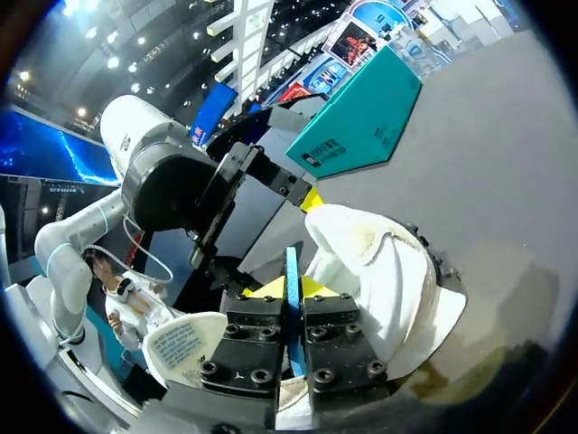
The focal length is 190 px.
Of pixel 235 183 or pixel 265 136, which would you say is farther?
pixel 265 136

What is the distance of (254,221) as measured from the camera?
2554 mm

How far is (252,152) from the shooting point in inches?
5.94

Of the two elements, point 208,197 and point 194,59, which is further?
point 194,59

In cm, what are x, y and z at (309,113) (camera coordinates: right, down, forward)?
(24.2, -142.1, 263.4)

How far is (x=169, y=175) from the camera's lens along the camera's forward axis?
111 mm

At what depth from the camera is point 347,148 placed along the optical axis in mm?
361

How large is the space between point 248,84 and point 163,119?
301.66 inches

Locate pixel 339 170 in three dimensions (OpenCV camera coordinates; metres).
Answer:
(0.118, -0.097, 0.478)

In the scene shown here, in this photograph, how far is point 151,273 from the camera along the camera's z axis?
2165mm

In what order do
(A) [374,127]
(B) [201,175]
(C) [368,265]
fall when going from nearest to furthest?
1. (C) [368,265]
2. (B) [201,175]
3. (A) [374,127]

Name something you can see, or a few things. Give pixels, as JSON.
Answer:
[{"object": "insole", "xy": [293, 272]}]

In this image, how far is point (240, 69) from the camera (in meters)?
5.700

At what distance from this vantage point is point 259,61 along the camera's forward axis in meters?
5.771

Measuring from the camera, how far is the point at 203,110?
560.7 cm

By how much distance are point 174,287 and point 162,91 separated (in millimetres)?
5541

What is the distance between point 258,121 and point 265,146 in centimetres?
40.4

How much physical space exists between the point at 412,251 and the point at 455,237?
8.9cm
